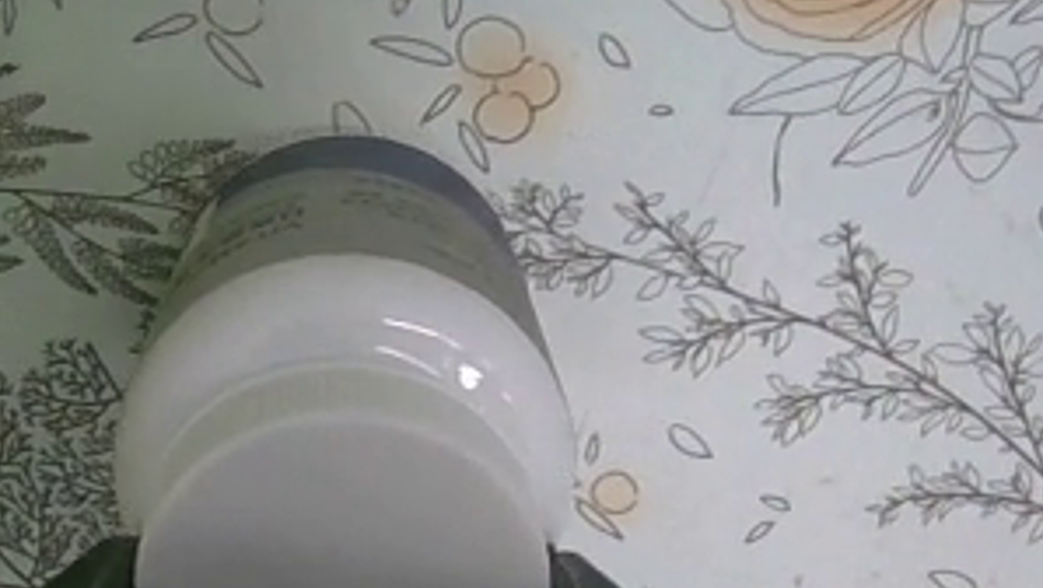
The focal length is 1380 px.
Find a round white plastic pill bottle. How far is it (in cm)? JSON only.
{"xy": [348, 439], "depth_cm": 12.2}
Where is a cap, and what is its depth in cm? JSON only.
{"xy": [348, 561], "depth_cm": 12.7}
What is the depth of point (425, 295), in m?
0.13
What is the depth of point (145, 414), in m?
0.14
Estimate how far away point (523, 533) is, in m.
0.13
